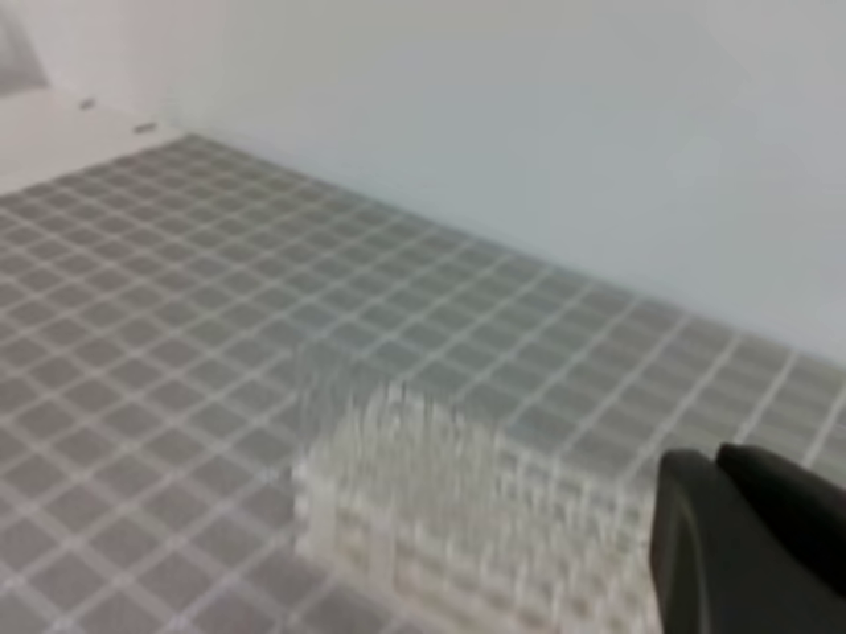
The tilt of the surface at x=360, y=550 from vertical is 2 deg.
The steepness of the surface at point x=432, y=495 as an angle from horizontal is 2 deg.
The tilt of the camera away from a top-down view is 58 deg.
